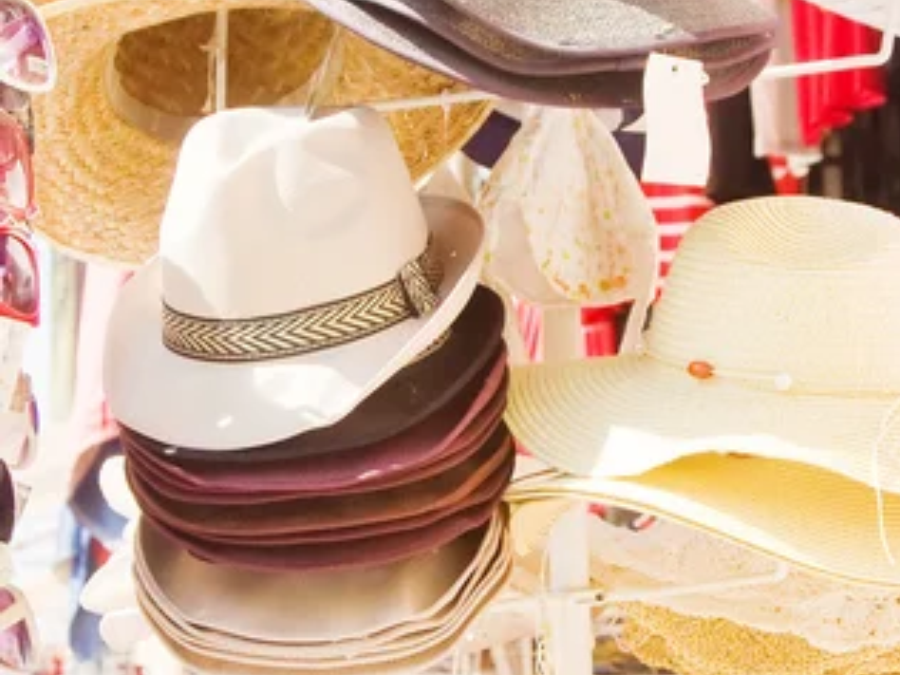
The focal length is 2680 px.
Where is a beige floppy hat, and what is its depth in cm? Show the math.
Pixel: (178, 86)
Edge pixels: (41, 132), (485, 103)
Size in pixels = √((485 − 41)² + (132 − 103)²) = 445 px
True size ≈ 32.9 cm
Depth = focal length × true size ÷ size in pixels = 2680 × 32.9 ÷ 445 = 198.1 cm
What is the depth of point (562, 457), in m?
1.708
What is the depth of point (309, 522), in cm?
163.1
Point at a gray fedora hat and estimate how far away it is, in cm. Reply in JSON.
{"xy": [457, 27], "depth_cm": 158.5}
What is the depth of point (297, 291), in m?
1.650
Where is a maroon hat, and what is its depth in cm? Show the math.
Pixel: (331, 468)
Edge pixels: (138, 485), (496, 425)
Size in pixels = √((496 − 138)² + (485 − 425)²) = 363 px
True size ≈ 22.2 cm
Depth = focal length × true size ÷ size in pixels = 2680 × 22.2 ÷ 363 = 163.9 cm
